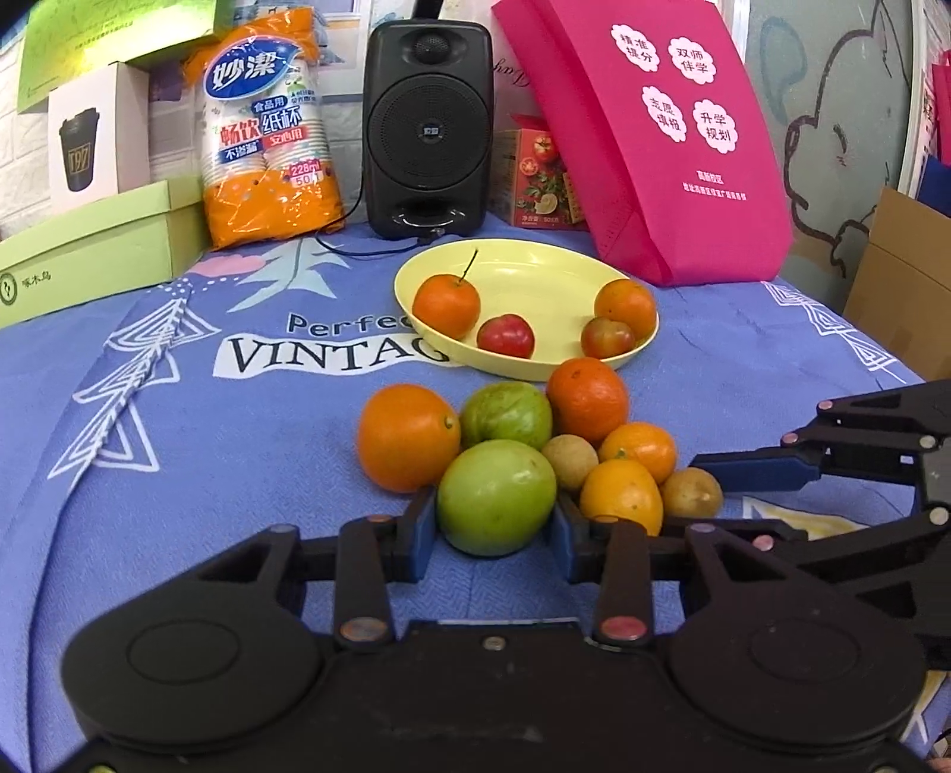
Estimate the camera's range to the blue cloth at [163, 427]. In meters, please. 0.176 meters
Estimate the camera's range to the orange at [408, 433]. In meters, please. 0.157 meters
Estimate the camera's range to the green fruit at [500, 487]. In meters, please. 0.130 meters
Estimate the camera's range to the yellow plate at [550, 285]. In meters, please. 0.348 meters
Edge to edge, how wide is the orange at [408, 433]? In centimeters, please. 3.9 centimeters
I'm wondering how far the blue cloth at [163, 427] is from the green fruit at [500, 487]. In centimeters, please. 17.2 centimeters
